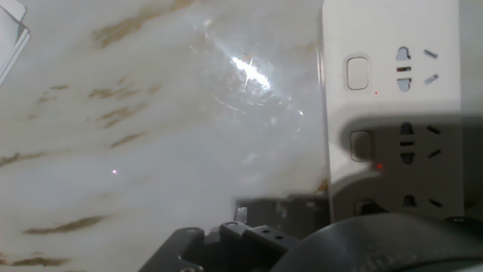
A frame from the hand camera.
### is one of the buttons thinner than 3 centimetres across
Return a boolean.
true

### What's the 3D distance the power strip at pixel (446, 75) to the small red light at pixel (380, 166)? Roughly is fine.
~6 centimetres

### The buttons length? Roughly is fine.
~2 centimetres

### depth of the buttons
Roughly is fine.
~20 centimetres

